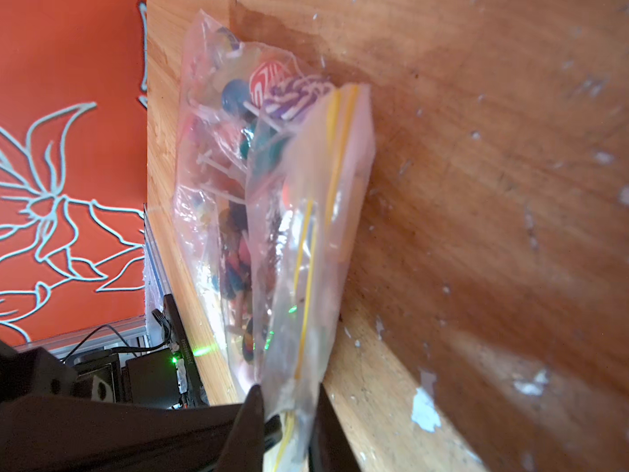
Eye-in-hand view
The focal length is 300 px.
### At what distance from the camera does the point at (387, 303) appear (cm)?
~10.8 centimeters

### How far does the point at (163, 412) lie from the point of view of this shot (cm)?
~9.6 centimeters

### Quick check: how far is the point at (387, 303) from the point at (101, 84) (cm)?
~51.9 centimeters

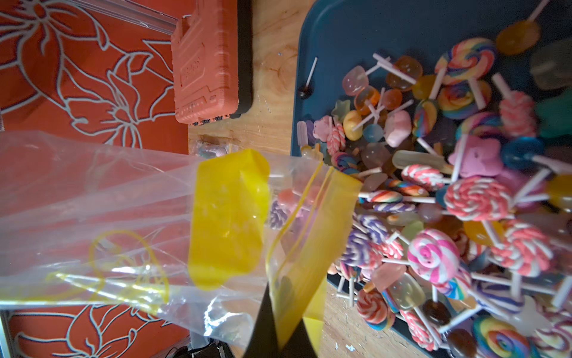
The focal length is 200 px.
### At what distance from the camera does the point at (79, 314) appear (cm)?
~56.6 centimeters

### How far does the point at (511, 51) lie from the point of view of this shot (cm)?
~10.8 centimeters

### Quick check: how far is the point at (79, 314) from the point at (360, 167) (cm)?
~84.1 centimeters

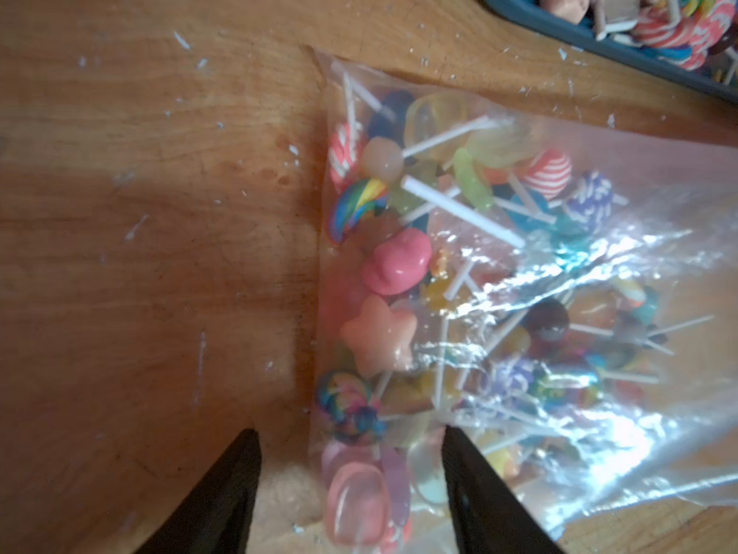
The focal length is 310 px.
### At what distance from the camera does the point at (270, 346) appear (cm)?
~10.5 centimeters

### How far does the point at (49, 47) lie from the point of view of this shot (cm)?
~7.3 centimeters

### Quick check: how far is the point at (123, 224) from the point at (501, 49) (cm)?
~15.8 centimeters

